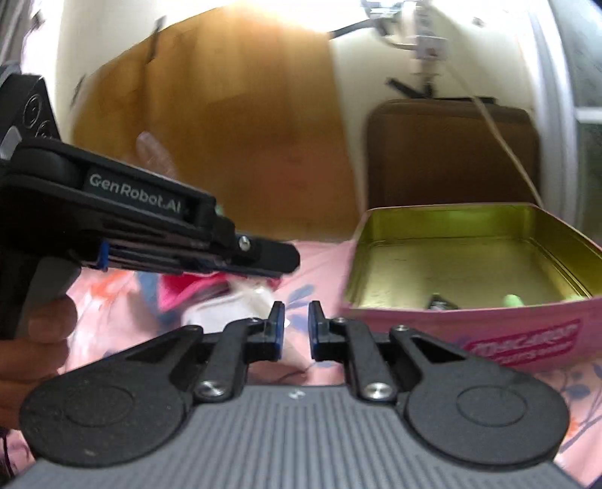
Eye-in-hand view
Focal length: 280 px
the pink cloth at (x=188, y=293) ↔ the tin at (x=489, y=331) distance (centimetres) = 29
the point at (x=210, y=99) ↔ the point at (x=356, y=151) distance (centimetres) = 30
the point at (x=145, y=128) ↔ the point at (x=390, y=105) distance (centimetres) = 53
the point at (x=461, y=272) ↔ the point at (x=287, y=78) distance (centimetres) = 43
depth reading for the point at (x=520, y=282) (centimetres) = 28
